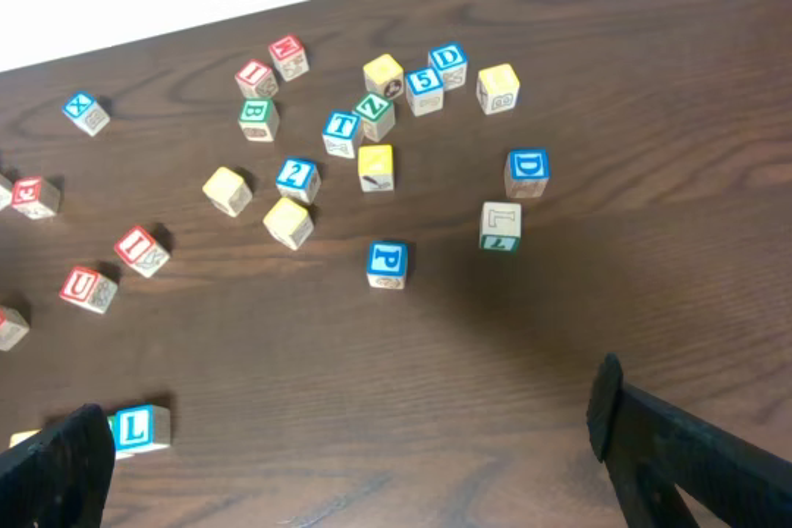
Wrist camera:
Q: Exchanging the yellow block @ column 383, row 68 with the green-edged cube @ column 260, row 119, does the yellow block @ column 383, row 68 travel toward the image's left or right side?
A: left
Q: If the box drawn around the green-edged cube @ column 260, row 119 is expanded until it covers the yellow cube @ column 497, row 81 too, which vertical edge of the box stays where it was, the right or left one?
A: left
